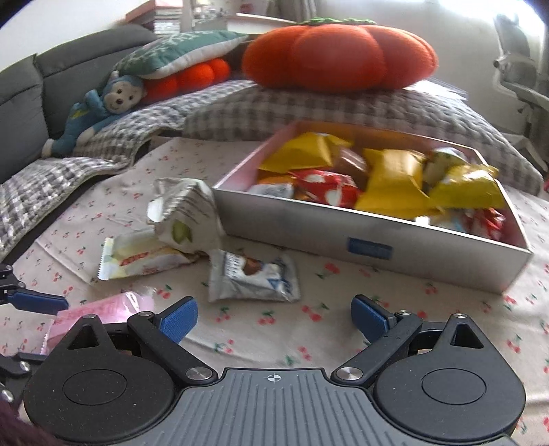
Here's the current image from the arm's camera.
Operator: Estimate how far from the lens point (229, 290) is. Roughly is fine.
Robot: 0.16 m
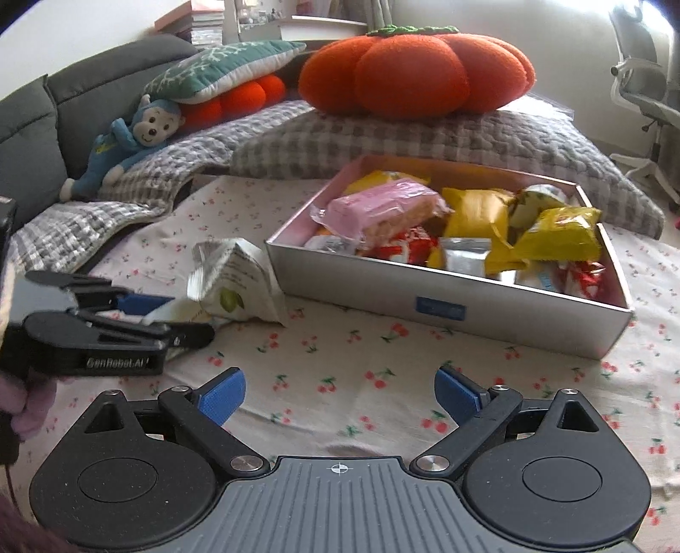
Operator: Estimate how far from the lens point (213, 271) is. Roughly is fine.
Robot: 0.20 m
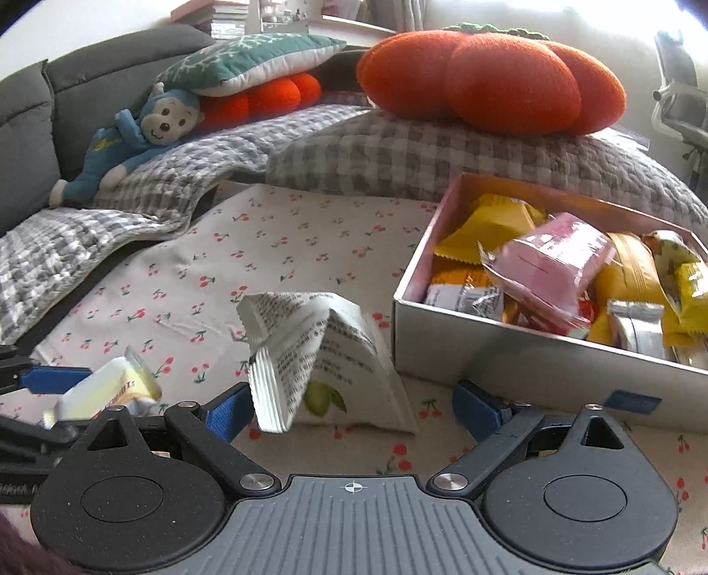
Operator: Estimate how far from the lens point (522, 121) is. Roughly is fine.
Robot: 0.25 m
